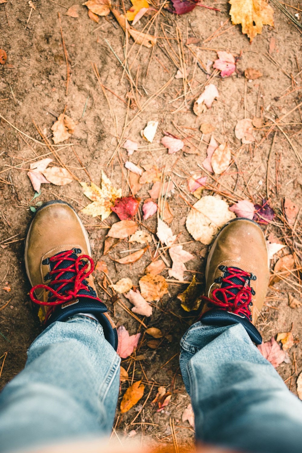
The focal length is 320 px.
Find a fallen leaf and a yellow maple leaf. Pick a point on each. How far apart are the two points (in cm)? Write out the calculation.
Fallen leaf: at (207, 218), depth ≈ 56.4 cm
Yellow maple leaf: at (100, 197), depth ≈ 54.5 cm
Gap across the image ≈ 18.6 cm
Depth gap = 56.4 − 54.5 = 1.9 cm
Straight-line distance = √(gap across the image² + depth gap²) = √(18.6² + 1.9²) = 18.7 cm
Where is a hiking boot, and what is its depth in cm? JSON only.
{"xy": [64, 268], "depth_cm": 51.6}
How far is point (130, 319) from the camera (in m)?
0.547
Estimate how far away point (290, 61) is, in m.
0.589
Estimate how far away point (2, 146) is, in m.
0.536
